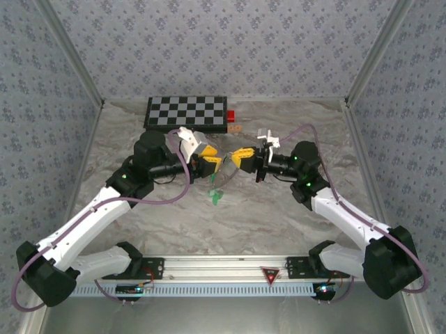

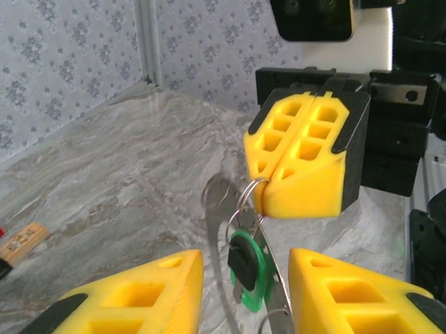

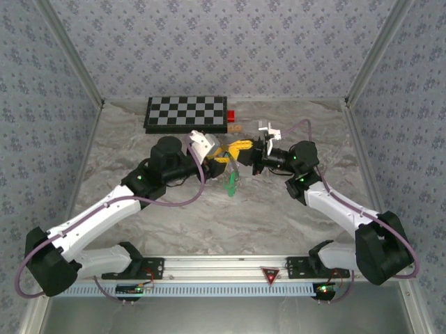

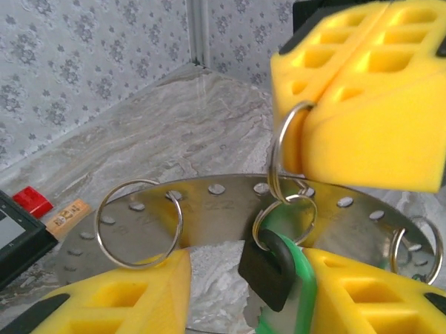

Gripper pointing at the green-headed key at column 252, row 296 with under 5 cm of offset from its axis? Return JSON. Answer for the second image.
{"value": true}
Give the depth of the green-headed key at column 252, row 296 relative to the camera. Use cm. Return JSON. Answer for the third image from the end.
{"value_cm": 11.8}
